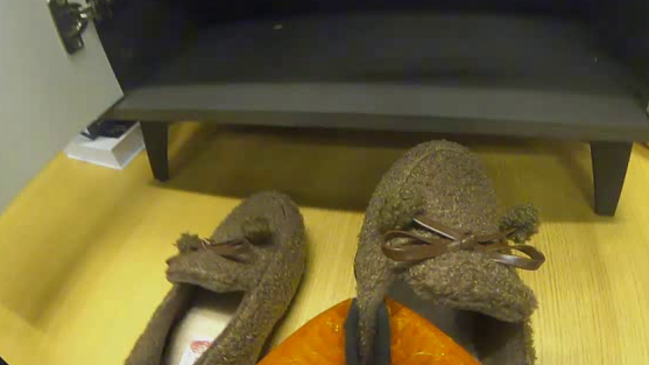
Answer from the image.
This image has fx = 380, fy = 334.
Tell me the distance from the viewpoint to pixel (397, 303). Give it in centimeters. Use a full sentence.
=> In this image, the depth of pixel (397, 303) is roughly 14.2 centimeters.
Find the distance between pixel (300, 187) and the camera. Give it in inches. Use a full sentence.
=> In camera coordinates, pixel (300, 187) has a depth of 14.1 inches.
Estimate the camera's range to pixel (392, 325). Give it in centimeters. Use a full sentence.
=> Along the camera's viewing axis, pixel (392, 325) is 12.3 centimeters out.
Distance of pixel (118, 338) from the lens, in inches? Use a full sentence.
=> The range from the camera to pixel (118, 338) is 9.9 inches.
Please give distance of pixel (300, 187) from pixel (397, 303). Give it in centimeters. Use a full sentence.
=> Measured point to point, pixel (300, 187) and pixel (397, 303) are 22.9 centimeters apart.
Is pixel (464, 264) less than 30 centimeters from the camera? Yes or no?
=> yes
